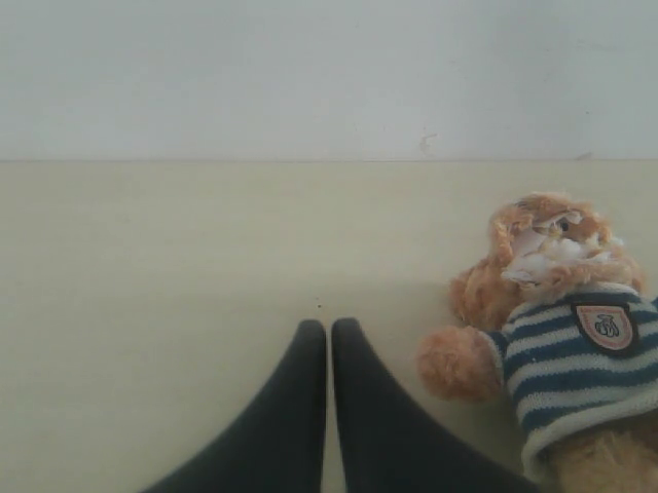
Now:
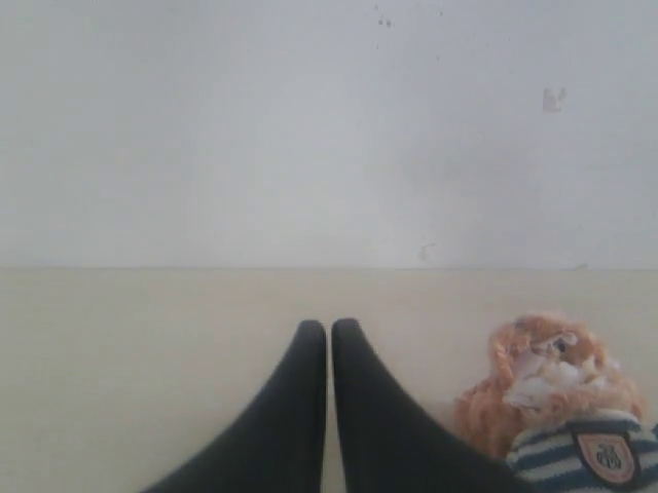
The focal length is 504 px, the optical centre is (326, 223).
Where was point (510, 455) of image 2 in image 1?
[506, 327]
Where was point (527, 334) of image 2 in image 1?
[530, 213]
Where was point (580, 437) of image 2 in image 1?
[579, 308]
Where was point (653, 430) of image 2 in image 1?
[653, 302]
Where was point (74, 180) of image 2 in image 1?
[52, 63]
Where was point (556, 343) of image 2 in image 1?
[559, 222]
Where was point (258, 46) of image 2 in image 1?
out of view
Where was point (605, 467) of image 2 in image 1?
[602, 336]
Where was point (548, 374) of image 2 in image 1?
[549, 251]
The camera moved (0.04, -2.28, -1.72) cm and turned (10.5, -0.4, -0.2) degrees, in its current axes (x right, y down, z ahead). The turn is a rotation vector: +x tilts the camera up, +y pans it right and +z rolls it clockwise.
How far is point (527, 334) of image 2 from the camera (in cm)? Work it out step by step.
In image 1: (530, 213)
Lens distortion: small
Without the rotation = (530, 213) rotated by (-10.5, 0.4, 0.2) degrees = (537, 307)
Parallax in y = 307 - 334 = -27 px
Pixels from centre = 307 - 223 = 84 px
Depth = (focal length · move down - pixels from centre · move ahead) / parallax = (504 · (-2.28) - 84 · (-1.72)) / (-27) = (-1149.12 - (-144.48)) / (-27) = -1004.64 / (-27) = 37.2 cm
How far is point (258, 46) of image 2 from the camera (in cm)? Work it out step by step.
In image 1: out of view, so can't triangulate
Depth by eye ≈ 60.1 cm
